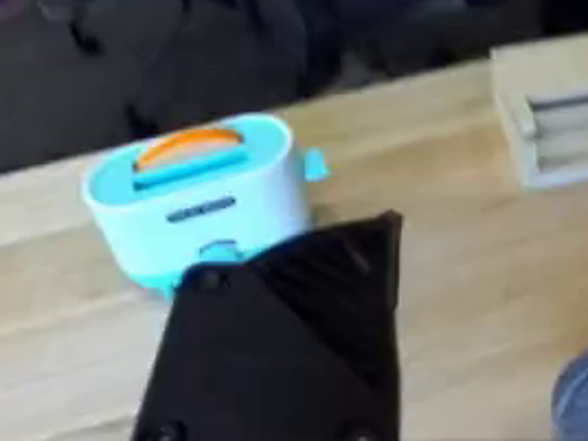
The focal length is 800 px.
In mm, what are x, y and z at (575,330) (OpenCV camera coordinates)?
(166, 65, 460)

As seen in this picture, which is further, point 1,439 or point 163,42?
point 163,42

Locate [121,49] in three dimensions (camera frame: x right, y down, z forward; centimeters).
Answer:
(-45.9, -46.5, 221.9)

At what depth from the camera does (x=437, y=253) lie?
1.703ft

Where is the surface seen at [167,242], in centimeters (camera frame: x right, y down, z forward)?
(-8.0, 1.3, 53.4)

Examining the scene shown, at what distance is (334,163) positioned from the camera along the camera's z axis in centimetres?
59.7

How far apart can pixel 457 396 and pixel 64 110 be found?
180.4cm

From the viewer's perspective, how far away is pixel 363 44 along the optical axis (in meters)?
1.788

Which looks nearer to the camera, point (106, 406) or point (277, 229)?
point (106, 406)

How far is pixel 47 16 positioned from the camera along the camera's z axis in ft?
7.989

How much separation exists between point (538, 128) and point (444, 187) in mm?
83

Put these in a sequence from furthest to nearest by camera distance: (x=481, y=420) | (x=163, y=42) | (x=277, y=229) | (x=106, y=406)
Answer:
(x=163, y=42) → (x=277, y=229) → (x=106, y=406) → (x=481, y=420)

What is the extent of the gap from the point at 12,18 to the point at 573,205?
2274 millimetres

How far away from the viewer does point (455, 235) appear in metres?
0.525

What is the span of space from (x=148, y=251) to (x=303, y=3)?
1.084 metres

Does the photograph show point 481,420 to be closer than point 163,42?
Yes

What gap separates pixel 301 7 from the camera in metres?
1.532

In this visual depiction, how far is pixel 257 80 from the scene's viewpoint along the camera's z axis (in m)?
1.999

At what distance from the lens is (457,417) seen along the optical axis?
0.443 metres

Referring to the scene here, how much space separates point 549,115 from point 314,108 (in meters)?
0.188

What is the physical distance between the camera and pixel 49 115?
208.8cm

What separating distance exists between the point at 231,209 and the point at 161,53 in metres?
1.723

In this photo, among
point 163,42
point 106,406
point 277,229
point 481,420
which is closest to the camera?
point 481,420
